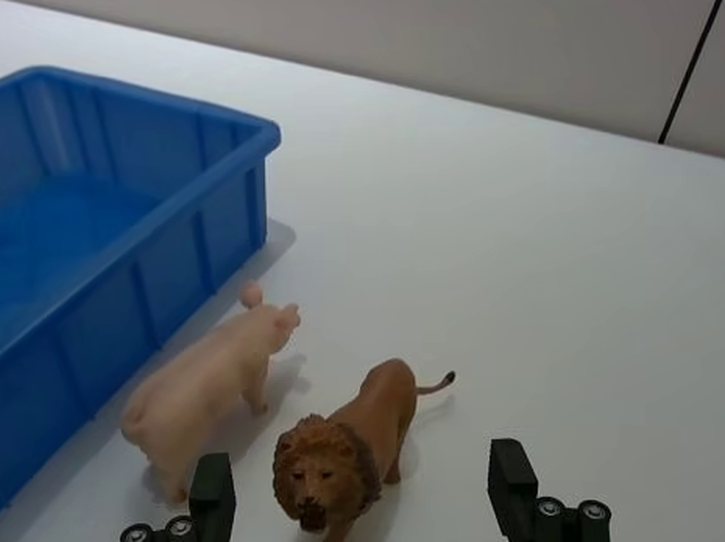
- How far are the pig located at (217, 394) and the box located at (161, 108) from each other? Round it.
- 20 centimetres
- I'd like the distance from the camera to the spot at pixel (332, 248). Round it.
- 37 centimetres
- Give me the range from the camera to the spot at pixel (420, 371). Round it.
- 30 centimetres
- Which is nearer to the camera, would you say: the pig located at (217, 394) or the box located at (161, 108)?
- the pig
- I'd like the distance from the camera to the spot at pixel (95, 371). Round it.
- 25 centimetres
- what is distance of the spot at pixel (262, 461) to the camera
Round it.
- 25 centimetres
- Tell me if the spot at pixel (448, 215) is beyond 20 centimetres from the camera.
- yes
